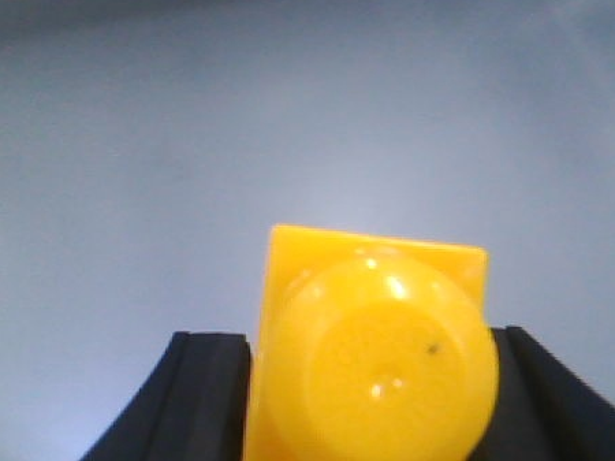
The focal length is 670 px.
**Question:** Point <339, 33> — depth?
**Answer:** around 1.48m

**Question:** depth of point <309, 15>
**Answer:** around 1.50m

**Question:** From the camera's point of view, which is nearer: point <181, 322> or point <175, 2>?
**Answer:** point <181, 322>

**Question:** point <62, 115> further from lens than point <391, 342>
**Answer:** yes

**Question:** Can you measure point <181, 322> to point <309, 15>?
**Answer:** around 0.75m

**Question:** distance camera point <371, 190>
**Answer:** around 1.30m

